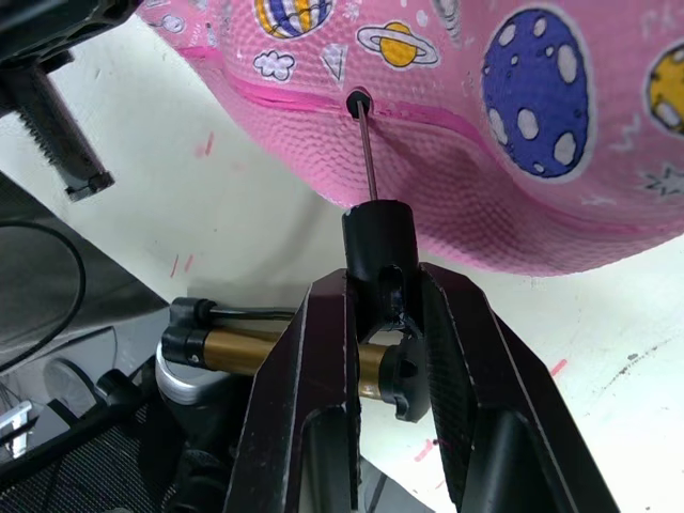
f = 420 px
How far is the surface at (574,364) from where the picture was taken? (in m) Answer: Its depth is about 0.205m.
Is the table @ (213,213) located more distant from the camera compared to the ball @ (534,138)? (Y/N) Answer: Y
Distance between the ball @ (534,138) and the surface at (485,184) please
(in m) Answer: Looks like 0.036m.
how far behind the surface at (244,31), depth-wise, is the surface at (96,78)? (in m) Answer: 0.168m behind.
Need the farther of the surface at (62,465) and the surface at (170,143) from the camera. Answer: The surface at (62,465) is further.
